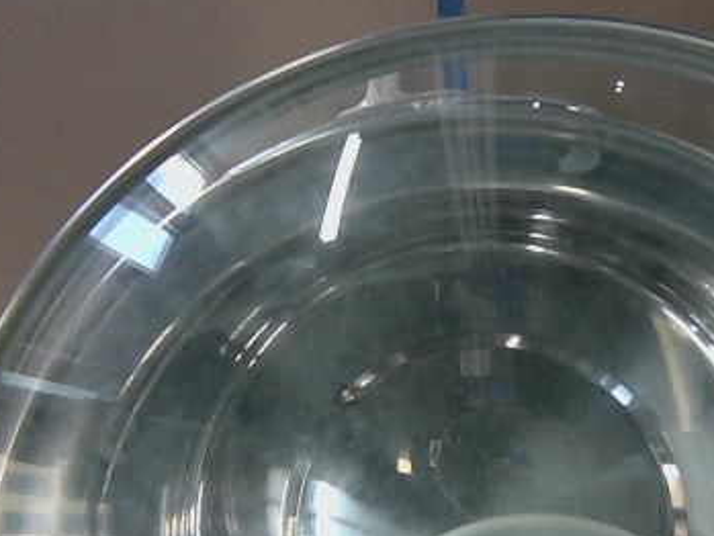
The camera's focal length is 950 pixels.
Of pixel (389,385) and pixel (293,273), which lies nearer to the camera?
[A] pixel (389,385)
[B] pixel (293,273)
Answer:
B
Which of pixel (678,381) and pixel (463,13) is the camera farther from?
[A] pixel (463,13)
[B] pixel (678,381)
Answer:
A
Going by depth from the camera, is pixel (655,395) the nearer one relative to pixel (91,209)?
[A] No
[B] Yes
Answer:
A
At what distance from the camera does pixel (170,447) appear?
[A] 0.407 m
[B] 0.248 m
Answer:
B
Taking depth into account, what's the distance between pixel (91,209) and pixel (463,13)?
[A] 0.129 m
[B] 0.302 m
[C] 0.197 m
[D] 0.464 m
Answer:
C
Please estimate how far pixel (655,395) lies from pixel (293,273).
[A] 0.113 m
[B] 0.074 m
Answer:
A
